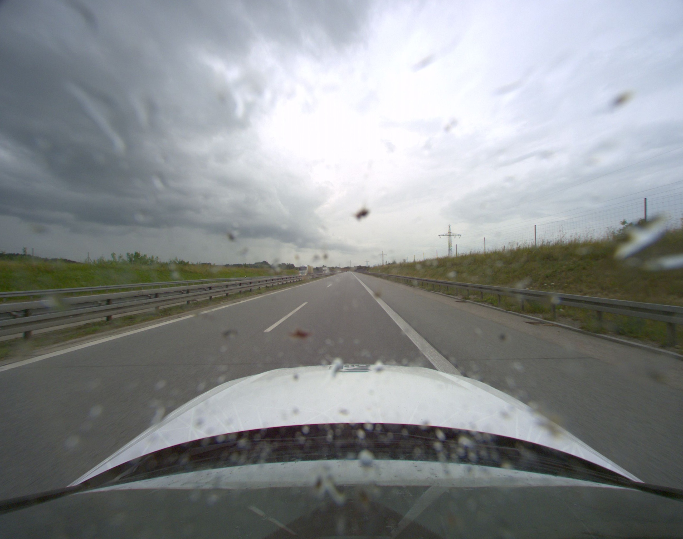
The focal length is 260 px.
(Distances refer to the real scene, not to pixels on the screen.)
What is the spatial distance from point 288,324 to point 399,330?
3.26m

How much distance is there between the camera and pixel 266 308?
11.1 meters

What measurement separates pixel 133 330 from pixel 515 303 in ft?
41.5

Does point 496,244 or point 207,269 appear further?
point 207,269

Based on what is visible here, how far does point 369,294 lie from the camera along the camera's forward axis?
16.3 m

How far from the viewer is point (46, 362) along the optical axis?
460 cm

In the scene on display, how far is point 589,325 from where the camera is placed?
19.8ft

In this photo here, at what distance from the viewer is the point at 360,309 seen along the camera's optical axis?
9.97m

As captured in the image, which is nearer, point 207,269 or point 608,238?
point 608,238

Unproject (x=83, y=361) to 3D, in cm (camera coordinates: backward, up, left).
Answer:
(-460, -166, 474)

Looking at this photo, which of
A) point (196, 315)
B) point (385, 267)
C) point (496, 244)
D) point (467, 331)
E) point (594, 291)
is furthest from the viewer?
point (385, 267)

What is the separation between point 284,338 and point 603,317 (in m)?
8.10

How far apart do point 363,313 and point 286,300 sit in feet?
20.2

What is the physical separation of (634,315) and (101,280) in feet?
112

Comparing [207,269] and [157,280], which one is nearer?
[157,280]

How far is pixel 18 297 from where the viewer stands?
16.3m

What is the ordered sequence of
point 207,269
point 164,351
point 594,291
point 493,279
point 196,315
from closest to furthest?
point 164,351, point 594,291, point 196,315, point 493,279, point 207,269

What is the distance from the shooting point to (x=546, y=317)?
7.40m

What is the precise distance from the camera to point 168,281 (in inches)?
1291

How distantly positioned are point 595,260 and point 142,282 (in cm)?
3708

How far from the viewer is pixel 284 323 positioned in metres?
7.64

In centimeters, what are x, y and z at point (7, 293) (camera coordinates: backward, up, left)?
(-1661, -162, 2204)

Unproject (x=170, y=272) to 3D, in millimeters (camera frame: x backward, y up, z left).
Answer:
(-36231, -670, 24974)
